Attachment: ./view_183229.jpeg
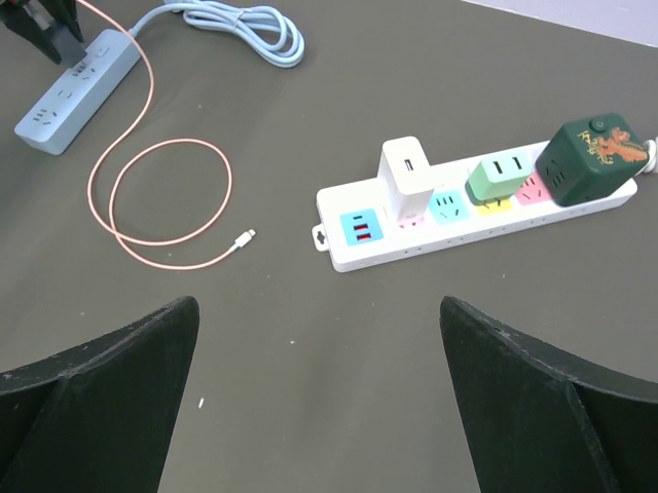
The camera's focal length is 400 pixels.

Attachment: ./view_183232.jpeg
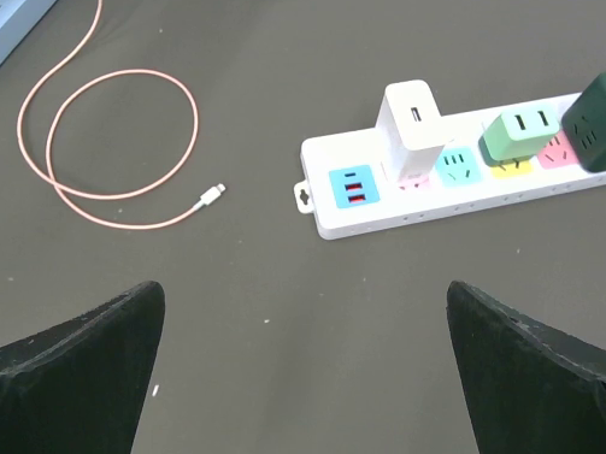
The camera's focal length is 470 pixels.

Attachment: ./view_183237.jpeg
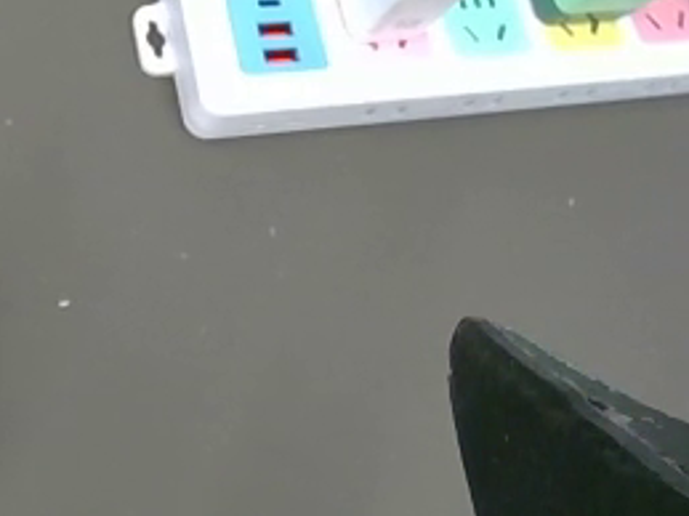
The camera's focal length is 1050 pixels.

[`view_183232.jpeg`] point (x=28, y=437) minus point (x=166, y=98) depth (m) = -0.343
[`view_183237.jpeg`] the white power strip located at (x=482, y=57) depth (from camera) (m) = 0.396
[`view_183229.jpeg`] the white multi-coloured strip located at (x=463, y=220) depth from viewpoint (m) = 0.371
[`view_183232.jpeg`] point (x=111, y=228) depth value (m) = 0.375
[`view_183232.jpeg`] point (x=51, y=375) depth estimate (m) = 0.086
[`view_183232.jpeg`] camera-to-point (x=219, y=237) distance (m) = 0.373
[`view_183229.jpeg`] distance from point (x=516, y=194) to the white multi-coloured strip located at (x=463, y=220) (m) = 0.061
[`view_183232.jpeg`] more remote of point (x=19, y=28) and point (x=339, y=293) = point (x=19, y=28)
